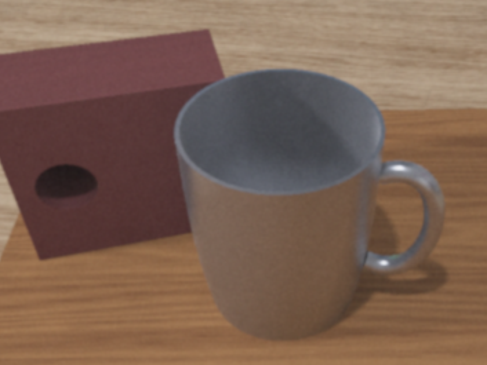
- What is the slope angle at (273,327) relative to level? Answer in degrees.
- 82 degrees
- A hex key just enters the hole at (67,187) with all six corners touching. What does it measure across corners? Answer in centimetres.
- 3.2 cm
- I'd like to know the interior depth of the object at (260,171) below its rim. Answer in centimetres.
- 10.5 cm
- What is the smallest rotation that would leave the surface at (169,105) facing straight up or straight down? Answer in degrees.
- 90 degrees
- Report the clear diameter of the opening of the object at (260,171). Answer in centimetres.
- 8.9 cm
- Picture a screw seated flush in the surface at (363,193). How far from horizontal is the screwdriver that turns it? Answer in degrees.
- 1 degree
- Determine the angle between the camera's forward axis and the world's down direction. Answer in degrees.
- 48 degrees
